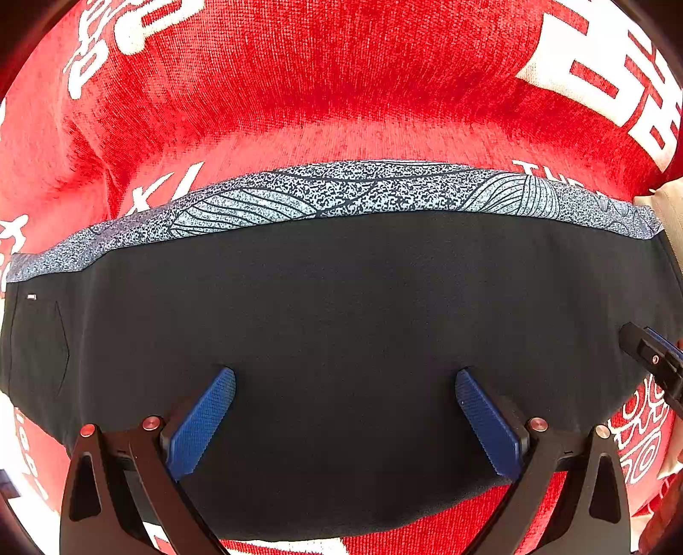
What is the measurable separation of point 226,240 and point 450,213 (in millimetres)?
131

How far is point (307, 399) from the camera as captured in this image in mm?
110

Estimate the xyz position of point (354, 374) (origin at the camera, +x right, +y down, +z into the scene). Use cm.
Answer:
(0.4, 3.7, 11.3)

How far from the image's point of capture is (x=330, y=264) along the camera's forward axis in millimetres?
133

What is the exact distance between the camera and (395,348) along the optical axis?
116mm

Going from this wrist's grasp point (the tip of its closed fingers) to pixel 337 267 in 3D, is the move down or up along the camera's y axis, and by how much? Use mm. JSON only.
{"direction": "up", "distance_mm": 46}

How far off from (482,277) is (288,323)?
0.10m

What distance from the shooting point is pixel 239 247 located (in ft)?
0.46

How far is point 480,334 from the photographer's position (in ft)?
0.38

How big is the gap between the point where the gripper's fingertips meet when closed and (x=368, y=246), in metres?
0.06

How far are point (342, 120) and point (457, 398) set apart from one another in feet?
0.66

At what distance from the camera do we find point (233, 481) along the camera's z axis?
0.313 feet

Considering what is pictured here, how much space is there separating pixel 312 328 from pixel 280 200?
0.230 feet

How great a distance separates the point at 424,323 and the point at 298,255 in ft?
0.24

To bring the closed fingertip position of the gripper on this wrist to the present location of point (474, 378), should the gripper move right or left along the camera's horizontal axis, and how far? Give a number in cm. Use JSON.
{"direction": "right", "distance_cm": 5.3}

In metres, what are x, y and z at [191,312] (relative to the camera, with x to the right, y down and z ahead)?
(-0.084, 0.012, 0.129)

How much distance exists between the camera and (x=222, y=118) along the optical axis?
6.78 inches

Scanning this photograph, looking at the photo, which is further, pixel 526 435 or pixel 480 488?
pixel 480 488

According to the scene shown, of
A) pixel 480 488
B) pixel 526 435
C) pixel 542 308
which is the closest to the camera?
pixel 526 435

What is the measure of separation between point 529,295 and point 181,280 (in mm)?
200

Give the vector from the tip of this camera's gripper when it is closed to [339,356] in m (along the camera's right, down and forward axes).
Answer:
(-0.002, -0.005, -0.014)

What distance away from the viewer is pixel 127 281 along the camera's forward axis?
0.14 m

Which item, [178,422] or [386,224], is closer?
[178,422]

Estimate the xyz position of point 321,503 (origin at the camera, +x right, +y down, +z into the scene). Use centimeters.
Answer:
(-1.0, 9.6, 9.0)

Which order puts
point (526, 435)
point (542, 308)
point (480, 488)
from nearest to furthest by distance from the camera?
point (526, 435), point (480, 488), point (542, 308)

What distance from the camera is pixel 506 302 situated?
12.0 cm

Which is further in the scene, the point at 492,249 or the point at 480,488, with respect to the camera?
the point at 492,249
